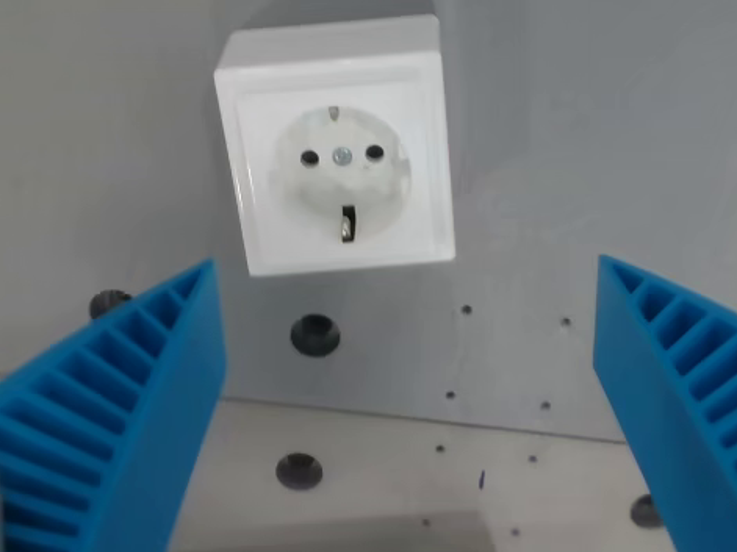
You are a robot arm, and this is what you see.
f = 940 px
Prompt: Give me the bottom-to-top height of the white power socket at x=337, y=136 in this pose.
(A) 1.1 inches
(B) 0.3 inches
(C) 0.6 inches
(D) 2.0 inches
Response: (D)

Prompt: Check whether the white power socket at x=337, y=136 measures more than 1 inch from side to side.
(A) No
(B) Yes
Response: (B)

